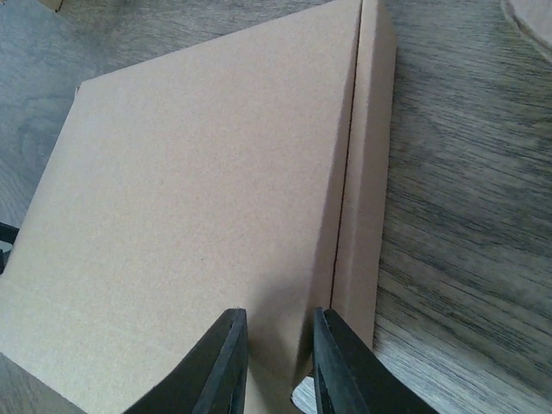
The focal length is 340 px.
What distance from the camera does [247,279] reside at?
10.2 centimetres

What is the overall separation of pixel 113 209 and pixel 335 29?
0.388 ft

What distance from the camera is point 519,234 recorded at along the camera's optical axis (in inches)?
4.32

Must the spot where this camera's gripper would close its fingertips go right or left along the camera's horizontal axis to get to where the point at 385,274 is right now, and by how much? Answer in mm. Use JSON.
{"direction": "right", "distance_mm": 42}

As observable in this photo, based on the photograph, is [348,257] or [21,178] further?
[21,178]

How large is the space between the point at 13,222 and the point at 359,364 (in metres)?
0.384

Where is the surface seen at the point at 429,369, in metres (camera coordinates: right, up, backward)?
(0.055, -0.058, -0.119)

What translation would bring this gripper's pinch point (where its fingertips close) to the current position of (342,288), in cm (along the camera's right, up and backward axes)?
(1.9, 1.0, -0.5)

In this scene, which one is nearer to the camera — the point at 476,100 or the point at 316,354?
the point at 316,354

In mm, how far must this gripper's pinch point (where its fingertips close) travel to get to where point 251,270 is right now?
19

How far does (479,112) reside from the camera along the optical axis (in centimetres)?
12.1

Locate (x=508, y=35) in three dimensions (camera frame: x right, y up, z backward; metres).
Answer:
(0.083, 0.061, -0.119)

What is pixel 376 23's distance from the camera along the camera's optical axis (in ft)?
0.374

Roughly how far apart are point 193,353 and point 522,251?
10.7cm

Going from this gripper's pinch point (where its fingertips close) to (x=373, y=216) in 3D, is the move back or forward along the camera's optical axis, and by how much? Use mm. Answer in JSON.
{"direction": "forward", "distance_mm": 23}

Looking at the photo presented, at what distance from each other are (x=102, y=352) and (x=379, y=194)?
4.63 inches

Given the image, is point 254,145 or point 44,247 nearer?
point 254,145

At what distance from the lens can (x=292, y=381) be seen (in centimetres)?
8.6

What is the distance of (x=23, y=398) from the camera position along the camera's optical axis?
0.274m

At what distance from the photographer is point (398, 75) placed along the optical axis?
0.455ft

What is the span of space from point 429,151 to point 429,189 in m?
0.015

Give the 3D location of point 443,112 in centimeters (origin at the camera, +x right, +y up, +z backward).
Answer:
(6.5, 3.6, -12.7)

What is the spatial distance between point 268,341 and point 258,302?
11 millimetres

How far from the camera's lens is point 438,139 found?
12.7 centimetres

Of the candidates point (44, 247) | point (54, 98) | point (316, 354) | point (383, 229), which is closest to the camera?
point (316, 354)

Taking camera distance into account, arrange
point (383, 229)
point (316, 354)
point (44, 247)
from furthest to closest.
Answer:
point (44, 247) > point (383, 229) > point (316, 354)

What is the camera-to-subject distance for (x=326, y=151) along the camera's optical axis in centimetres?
10.3
